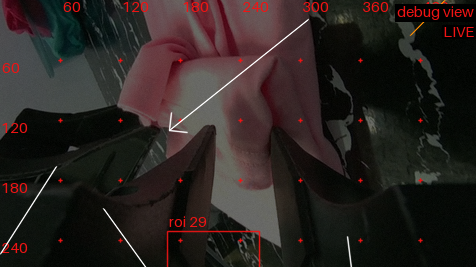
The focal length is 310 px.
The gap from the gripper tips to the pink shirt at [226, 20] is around 6.6 centimeters.
